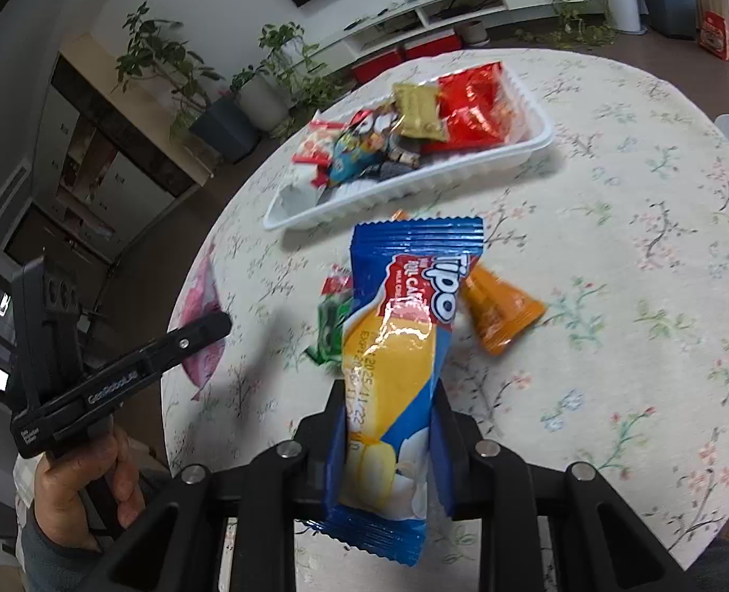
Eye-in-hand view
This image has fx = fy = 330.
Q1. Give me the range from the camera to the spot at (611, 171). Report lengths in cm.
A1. around 17.1 centimetres

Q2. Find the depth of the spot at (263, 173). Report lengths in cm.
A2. around 49.0 centimetres

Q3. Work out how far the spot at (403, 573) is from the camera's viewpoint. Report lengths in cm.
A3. around 11.8 centimetres

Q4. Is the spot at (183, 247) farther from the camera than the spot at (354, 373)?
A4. yep

